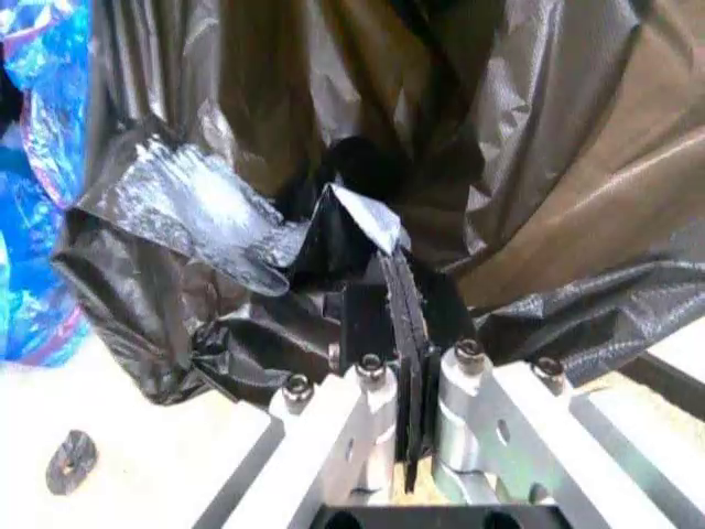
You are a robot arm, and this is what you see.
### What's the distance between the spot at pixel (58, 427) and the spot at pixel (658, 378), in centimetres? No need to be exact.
87 cm.

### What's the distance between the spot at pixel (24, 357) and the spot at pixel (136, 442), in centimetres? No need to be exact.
21 cm.

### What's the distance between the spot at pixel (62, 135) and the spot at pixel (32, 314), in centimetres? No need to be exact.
21 cm.

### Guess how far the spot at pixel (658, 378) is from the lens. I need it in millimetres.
486 mm.

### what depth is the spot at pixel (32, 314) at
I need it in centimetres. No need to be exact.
54 cm.

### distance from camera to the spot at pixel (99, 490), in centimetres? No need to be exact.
49 cm.

